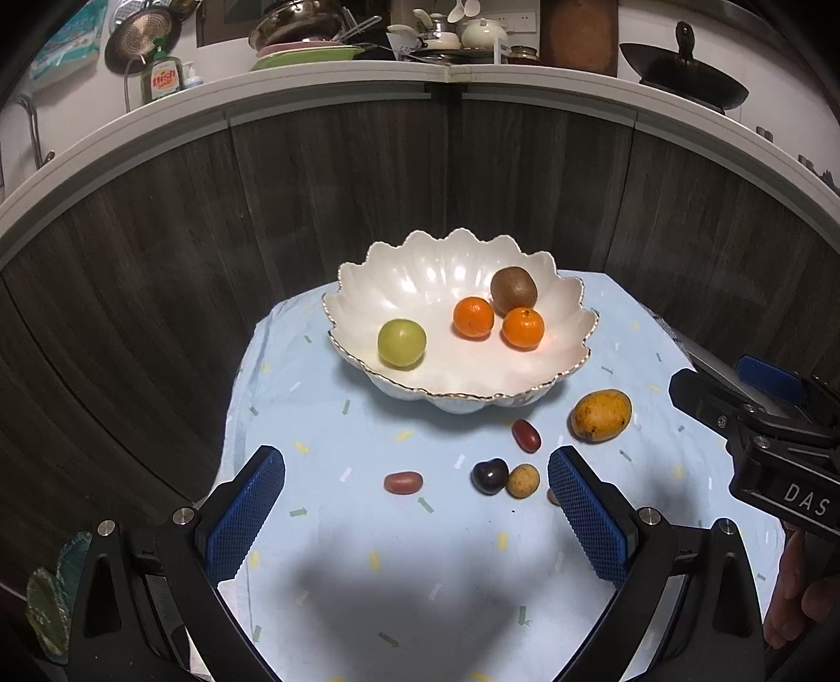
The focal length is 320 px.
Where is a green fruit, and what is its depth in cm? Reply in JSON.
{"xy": [400, 342], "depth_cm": 30.3}
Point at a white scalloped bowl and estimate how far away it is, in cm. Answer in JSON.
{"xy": [418, 280], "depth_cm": 41.8}
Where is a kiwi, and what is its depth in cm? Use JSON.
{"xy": [512, 285], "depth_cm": 35.5}
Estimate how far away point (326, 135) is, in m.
0.409
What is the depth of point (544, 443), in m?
0.271
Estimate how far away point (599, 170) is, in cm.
40.1
